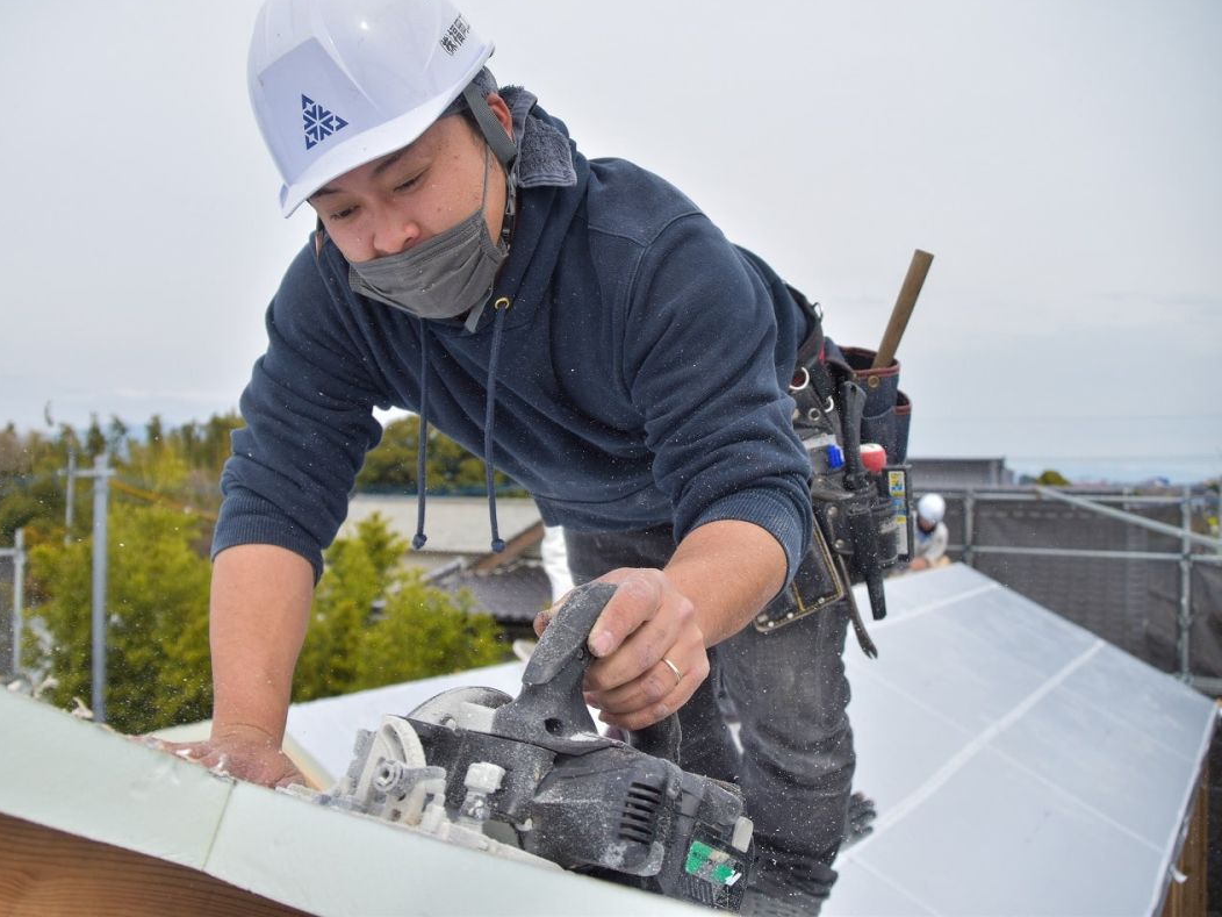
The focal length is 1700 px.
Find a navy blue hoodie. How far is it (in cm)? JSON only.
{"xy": [566, 373], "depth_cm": 169.8}
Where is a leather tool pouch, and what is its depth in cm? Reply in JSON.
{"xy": [831, 488], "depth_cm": 205.5}
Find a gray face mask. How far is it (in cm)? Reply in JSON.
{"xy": [439, 267], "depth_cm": 157.6}
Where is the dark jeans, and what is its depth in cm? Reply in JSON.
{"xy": [770, 725], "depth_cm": 194.2}
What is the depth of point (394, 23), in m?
1.527
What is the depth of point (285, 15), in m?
1.525
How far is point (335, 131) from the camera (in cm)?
150.6
